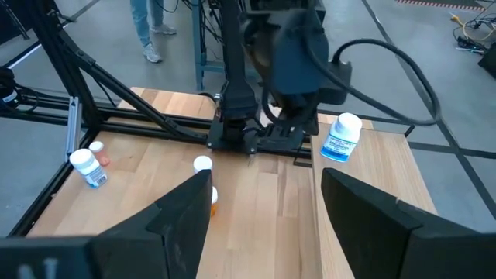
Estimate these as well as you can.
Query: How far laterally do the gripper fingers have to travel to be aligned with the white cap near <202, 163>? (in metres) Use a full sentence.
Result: The sideways correction needed to align the end effector with the white cap near <202, 163> is 0.102 metres to the left.
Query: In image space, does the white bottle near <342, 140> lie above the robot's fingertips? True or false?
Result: True.
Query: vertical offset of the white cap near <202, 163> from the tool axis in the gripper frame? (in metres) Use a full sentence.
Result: In the gripper's frame, the vertical correction needed to align with the white cap near <202, 163> is 0.175 metres down.
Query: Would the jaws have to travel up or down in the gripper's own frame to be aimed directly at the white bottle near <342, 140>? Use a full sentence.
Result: In the gripper's frame, pointing straight at the white bottle near <342, 140> requires the gripper to move down.
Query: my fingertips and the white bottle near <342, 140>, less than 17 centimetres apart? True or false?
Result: False.
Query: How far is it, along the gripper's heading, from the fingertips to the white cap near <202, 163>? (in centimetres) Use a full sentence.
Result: Along where the gripper points, the separation between its tips and the white cap near <202, 163> is 36.5 centimetres.
